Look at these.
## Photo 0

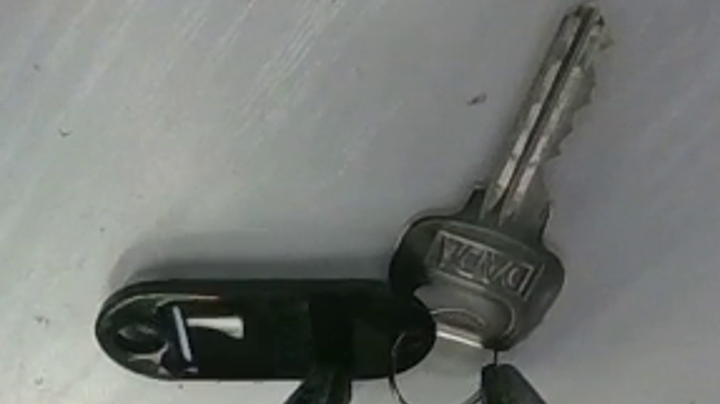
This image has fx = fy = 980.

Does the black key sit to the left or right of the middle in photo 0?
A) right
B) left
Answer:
B
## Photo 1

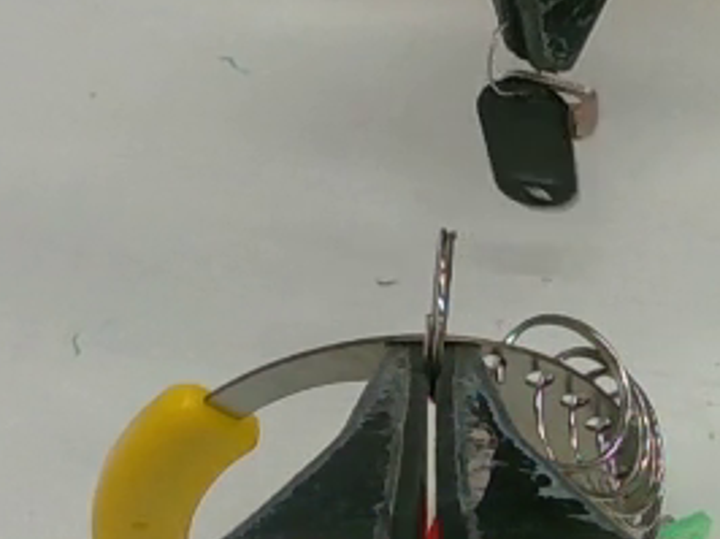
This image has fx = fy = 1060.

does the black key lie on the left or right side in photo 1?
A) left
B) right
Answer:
B
